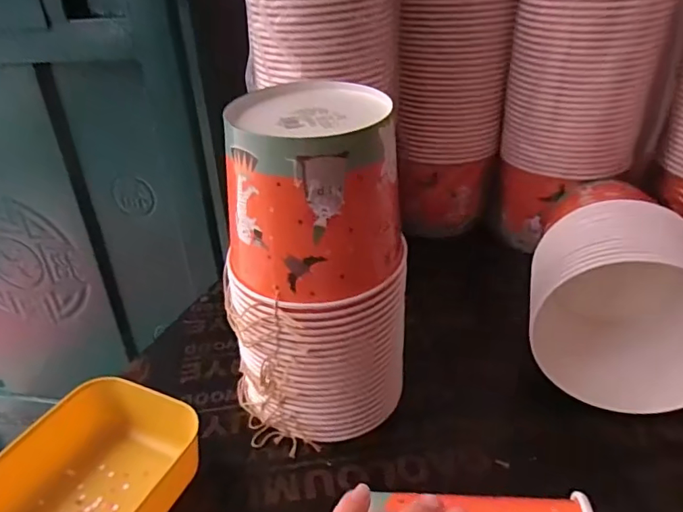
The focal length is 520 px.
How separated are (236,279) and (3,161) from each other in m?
0.527

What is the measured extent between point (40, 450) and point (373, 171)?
380mm

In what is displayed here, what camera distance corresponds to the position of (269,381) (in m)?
0.463

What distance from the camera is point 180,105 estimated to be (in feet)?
2.091

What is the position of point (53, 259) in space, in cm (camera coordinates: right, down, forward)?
(-47.3, 0.6, 82.0)

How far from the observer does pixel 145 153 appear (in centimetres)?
72.3

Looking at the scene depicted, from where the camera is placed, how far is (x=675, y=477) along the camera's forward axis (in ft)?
1.535

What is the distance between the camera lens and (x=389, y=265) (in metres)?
0.433

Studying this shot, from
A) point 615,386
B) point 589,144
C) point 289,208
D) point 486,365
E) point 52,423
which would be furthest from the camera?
point 589,144

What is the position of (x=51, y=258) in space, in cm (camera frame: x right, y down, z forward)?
(-47.6, 0.4, 82.0)

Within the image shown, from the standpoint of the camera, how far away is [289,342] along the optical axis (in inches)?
17.02

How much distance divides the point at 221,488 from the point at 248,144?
0.959ft

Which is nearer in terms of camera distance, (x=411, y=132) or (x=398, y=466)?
(x=398, y=466)

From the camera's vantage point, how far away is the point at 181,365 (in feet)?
1.872

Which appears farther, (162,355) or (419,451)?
(162,355)

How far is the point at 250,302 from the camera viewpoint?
16.88 inches

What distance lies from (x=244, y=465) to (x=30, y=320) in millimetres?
665

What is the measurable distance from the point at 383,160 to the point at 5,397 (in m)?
1.120

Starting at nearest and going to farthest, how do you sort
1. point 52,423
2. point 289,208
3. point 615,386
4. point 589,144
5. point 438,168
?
1. point 289,208
2. point 52,423
3. point 615,386
4. point 589,144
5. point 438,168

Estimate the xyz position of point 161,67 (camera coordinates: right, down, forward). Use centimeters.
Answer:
(-21.8, -22.7, 61.1)

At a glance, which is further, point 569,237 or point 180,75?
point 180,75

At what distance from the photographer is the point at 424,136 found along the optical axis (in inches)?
27.98

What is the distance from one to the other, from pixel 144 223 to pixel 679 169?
72.9 centimetres
